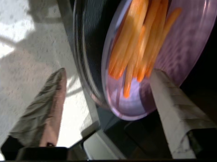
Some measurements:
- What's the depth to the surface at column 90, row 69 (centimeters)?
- approx. 15.0 cm
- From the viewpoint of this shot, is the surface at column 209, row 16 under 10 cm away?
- no
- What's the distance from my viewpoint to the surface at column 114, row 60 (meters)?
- approx. 0.149 m
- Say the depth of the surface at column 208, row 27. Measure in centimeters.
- approx. 20.6 cm
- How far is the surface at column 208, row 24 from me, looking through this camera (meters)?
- approx. 0.204 m
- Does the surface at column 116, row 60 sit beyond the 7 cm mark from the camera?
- yes
